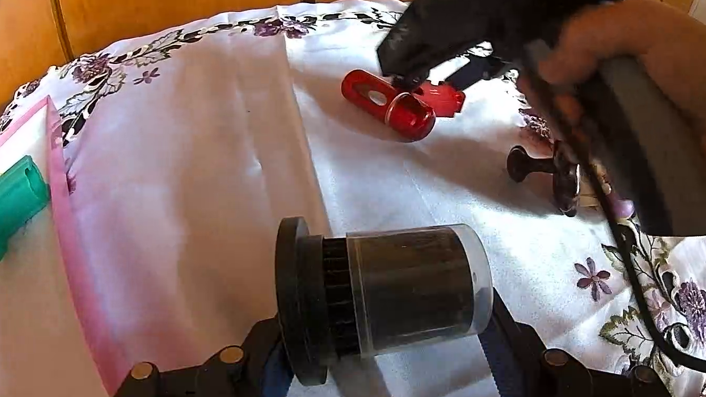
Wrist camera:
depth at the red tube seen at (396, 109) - 19.9 centimetres
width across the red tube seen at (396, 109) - 2.4 centimetres
